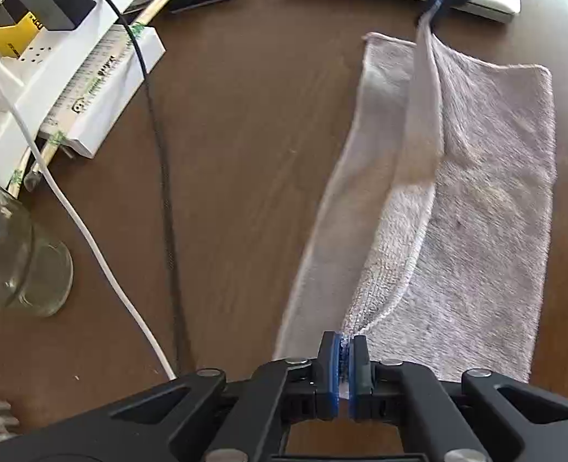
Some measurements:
brown wooden table pixel: (237, 190)
pixel (487, 249) distance to camera: 0.216 metres.
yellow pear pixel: No yellow pear visible.
pixel (386, 447) depth from viewpoint: 0.189 metres.
pale pink-white terry towel visible: Yes.
